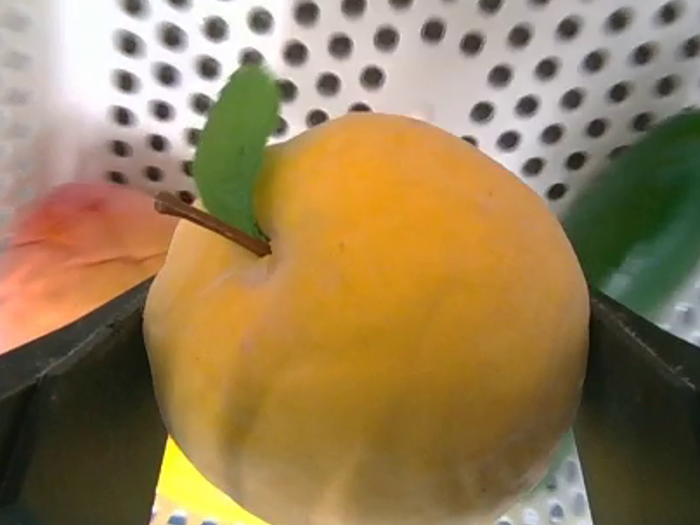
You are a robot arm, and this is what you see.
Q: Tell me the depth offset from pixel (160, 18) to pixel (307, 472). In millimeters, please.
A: -74
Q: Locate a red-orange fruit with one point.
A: (73, 265)
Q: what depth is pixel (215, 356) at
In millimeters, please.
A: 100
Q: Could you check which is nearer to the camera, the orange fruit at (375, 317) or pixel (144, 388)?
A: orange fruit at (375, 317)
